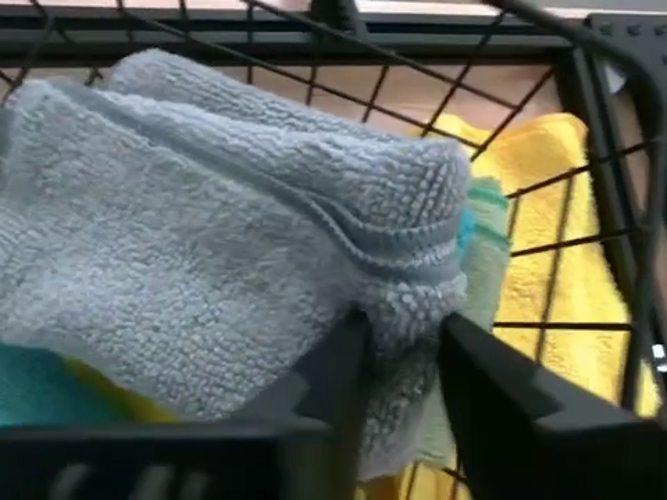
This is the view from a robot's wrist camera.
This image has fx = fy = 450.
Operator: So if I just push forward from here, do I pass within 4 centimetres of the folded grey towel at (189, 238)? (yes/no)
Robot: no
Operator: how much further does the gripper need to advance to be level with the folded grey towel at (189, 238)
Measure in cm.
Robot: 0.9
